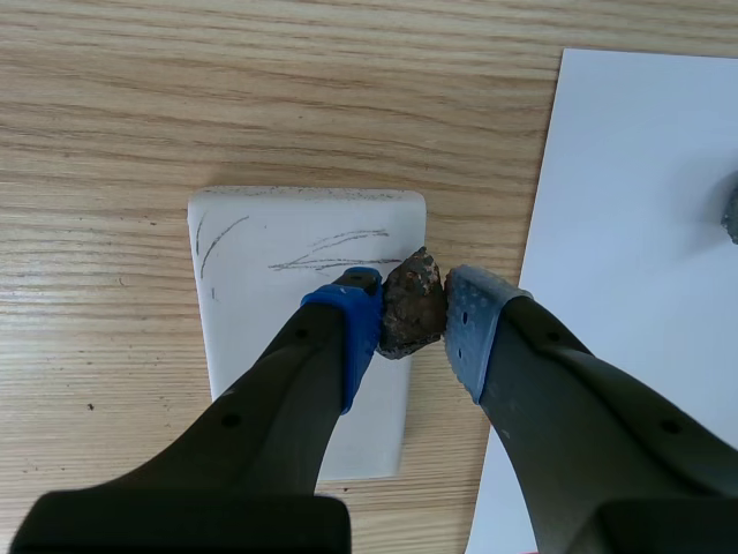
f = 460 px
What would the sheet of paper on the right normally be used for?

Writing or drawing on

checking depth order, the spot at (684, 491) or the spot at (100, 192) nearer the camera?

The closer one is the spot at (684, 491).

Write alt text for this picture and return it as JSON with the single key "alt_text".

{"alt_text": "A robot gripper with blue and grey fingertips holds a dark lumpy stone above a scratched white tile on a wooden table, next to white paper."}

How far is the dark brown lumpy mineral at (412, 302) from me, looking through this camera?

Approximately 0.134 m.

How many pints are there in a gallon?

Eight pints

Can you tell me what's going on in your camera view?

My gripper is holding a dark brown, lumpy stone over a white tile with dark streaks on it, on a wooden surface beside a sheet of white paper.

